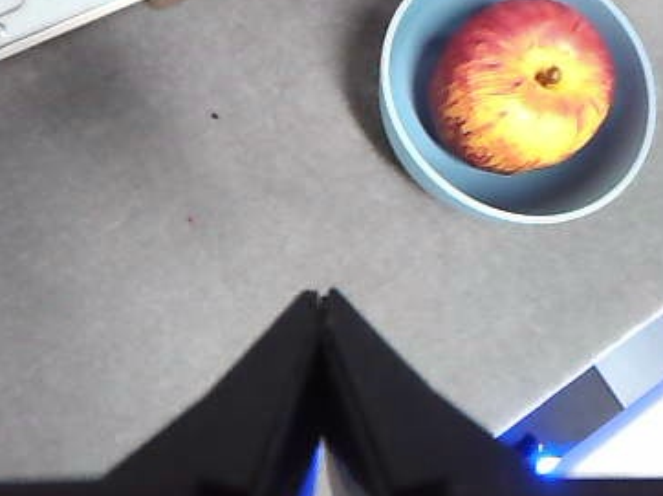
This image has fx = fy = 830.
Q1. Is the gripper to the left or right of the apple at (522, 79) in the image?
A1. left

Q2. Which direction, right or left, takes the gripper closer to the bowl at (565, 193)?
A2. right

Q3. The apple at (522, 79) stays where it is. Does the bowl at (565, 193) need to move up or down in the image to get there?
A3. up

